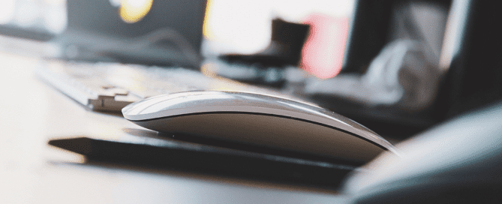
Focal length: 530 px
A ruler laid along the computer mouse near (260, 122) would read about 10.8 cm.
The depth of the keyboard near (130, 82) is 32.8 cm.
